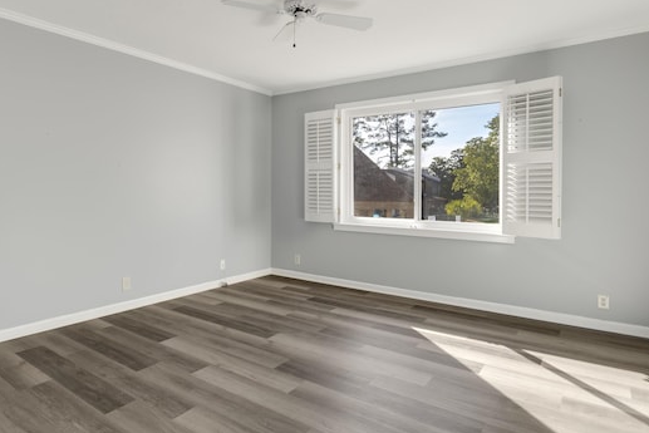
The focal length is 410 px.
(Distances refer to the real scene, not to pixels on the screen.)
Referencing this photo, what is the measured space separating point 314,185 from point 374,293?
1.52 metres

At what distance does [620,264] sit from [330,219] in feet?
9.34

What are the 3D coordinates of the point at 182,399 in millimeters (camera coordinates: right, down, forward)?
(-816, 1049, 2324)

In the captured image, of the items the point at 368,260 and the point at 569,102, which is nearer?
the point at 569,102

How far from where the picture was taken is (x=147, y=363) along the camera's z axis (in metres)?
2.77

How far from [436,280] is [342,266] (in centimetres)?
118

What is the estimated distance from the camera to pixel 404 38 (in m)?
3.62

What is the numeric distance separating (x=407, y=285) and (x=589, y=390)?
2.22 metres

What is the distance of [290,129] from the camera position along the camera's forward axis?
5.52m

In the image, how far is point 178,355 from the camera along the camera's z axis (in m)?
2.92

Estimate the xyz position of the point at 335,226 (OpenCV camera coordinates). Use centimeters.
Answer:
(13, 12, 517)

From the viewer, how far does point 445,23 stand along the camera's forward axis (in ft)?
10.9

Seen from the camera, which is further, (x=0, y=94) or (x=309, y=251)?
(x=309, y=251)

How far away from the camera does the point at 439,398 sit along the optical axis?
7.99 ft

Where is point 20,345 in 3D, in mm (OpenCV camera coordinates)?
(-2298, 978, 2969)

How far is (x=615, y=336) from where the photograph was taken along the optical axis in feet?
11.7

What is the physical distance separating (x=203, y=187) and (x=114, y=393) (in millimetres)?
2729

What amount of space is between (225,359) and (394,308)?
198 centimetres

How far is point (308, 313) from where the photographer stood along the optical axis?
159 inches

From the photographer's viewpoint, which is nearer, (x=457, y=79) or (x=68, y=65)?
(x=68, y=65)

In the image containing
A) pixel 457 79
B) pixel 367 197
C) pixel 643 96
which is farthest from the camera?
pixel 367 197

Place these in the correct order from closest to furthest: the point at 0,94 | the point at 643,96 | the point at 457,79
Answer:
the point at 0,94
the point at 643,96
the point at 457,79

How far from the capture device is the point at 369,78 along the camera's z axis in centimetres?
484
